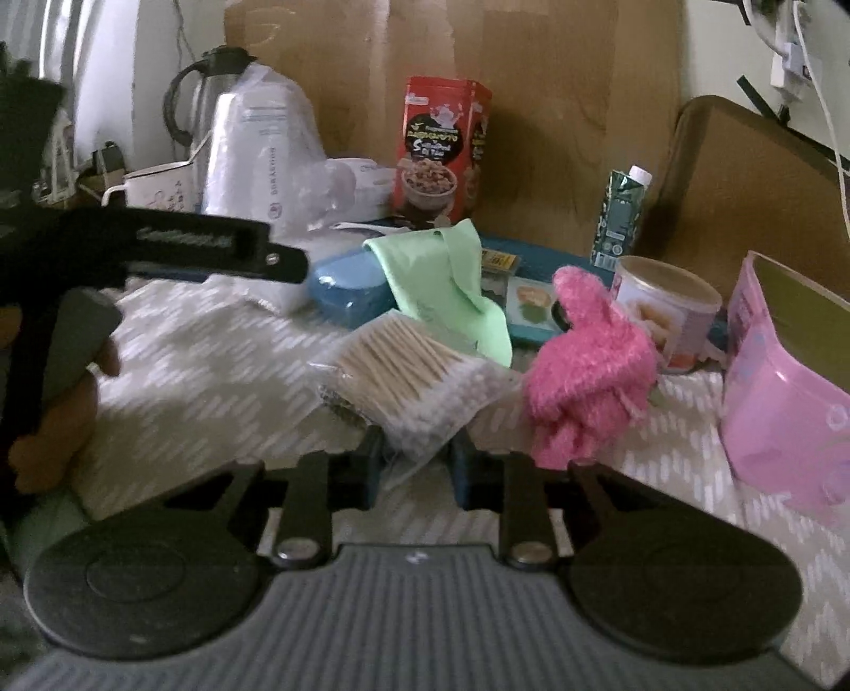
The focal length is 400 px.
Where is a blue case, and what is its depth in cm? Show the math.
Position in the image: (346, 290)
Edges: (315, 303), (384, 275)
Span in pixels = √((384 - 315)² + (303 - 275)²) = 74 px
Actual span ≈ 4.6 cm
Depth = focal length × actual span / span in pixels = 400 × 4.6 / 74 = 24.9 cm
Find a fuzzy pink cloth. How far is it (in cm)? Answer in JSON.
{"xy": [585, 367], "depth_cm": 15.1}
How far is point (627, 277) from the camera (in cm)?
23.6
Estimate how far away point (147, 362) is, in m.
0.20
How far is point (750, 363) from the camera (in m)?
0.17
